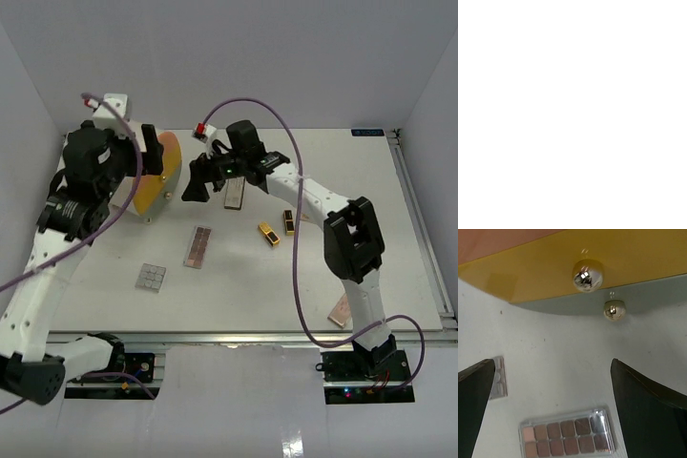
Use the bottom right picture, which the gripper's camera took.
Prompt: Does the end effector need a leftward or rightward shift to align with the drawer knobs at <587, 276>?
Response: From what I can see, right.

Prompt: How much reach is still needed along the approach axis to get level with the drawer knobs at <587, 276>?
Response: I'd say 0.044 metres.

